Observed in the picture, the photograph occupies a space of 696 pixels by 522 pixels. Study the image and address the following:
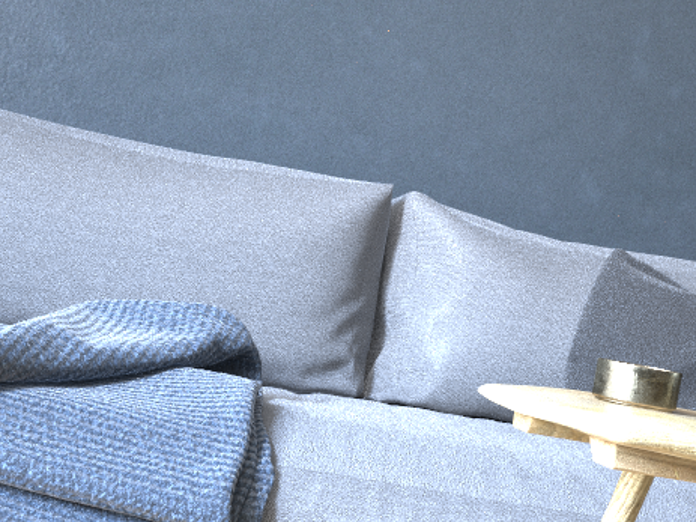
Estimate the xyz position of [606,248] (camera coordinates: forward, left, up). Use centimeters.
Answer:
(247, -48, 2)

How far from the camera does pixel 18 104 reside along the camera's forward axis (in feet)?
8.18

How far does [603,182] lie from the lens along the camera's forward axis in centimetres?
273

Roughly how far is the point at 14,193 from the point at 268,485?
754 mm

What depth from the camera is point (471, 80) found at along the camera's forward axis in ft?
8.76

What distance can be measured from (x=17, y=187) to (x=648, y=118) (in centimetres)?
132

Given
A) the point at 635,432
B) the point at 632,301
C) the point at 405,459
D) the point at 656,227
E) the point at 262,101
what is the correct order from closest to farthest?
the point at 635,432 → the point at 405,459 → the point at 632,301 → the point at 262,101 → the point at 656,227

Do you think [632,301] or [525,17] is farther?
[525,17]

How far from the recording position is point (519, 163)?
106 inches

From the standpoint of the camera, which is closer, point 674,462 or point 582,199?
point 674,462

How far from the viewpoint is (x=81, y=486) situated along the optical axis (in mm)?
1522

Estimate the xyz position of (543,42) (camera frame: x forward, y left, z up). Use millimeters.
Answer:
(2698, -394, 440)

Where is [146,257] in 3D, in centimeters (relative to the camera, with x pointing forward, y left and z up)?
(215, 32, 0)

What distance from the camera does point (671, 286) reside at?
7.36 feet

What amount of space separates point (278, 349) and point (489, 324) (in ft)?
1.19

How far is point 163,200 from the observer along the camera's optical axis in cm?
218

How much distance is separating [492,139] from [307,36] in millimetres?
423

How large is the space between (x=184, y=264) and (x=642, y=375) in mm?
1186

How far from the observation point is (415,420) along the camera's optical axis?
78.8 inches

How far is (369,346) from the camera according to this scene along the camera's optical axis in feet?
7.78

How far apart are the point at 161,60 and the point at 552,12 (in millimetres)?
793

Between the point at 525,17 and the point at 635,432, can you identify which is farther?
the point at 525,17

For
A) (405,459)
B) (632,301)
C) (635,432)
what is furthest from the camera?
(632,301)
